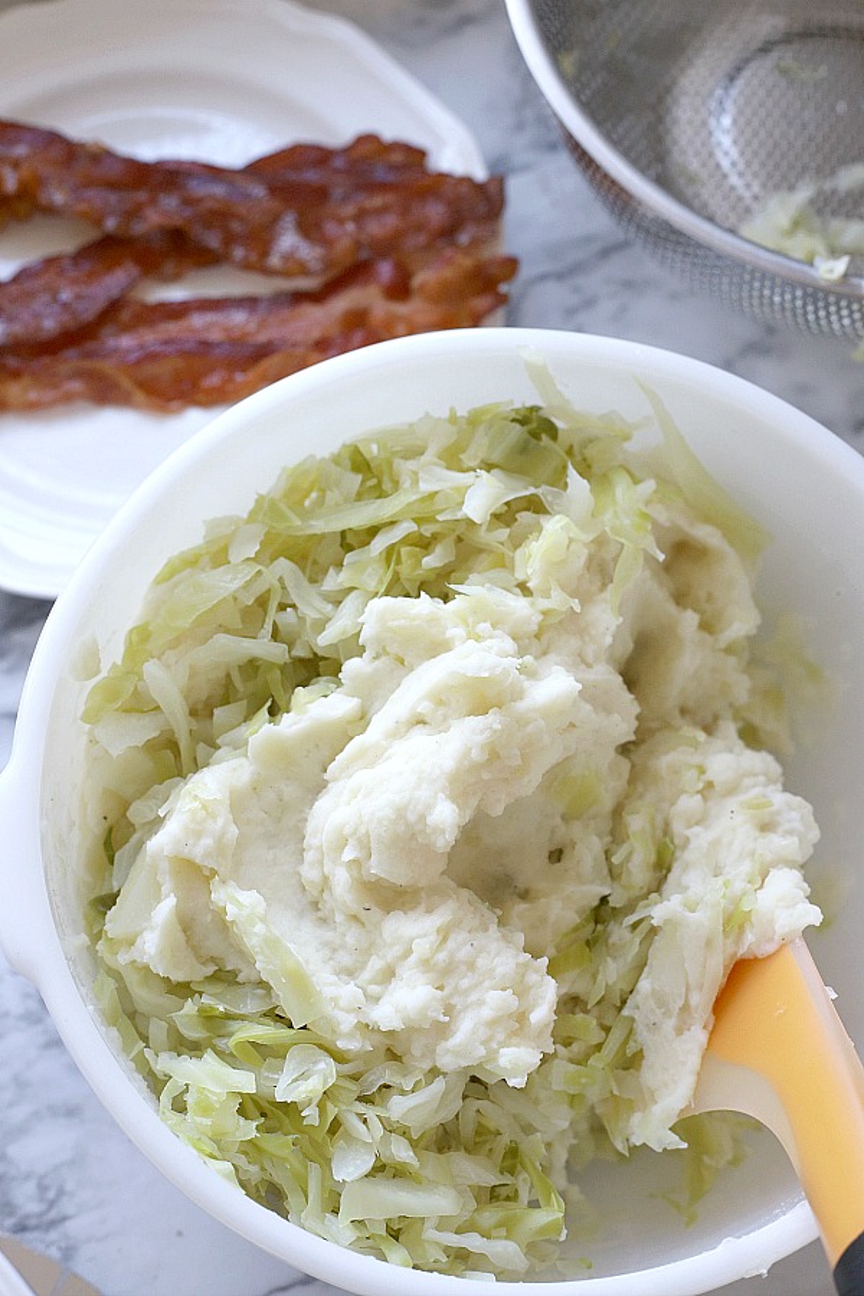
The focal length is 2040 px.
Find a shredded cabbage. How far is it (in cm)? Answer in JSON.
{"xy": [293, 657], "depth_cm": 50.5}
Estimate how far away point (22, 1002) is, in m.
0.551
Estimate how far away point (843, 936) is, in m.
0.522
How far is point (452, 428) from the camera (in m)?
0.511
